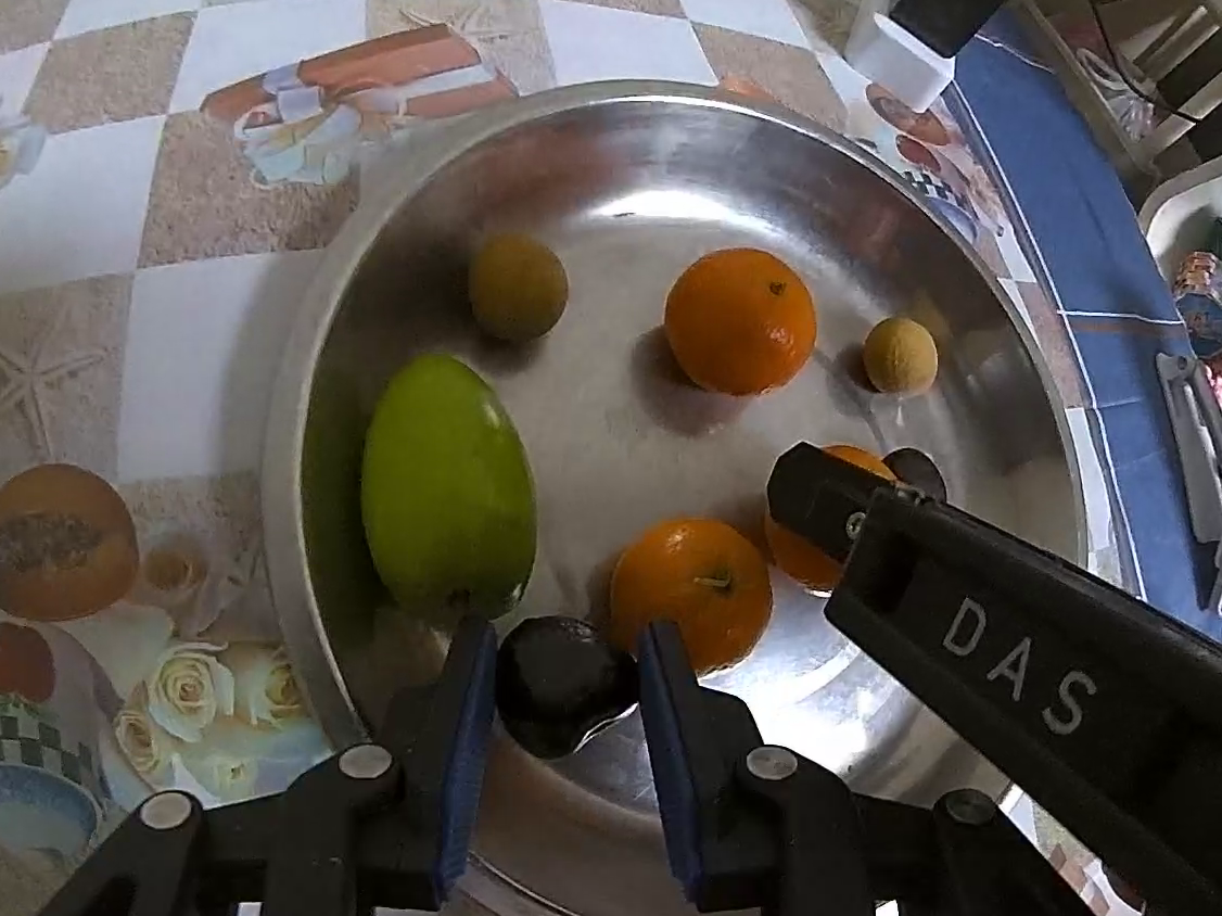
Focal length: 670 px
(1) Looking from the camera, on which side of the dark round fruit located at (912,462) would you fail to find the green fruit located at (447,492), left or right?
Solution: right
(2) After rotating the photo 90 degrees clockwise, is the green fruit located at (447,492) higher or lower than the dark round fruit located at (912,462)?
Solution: higher
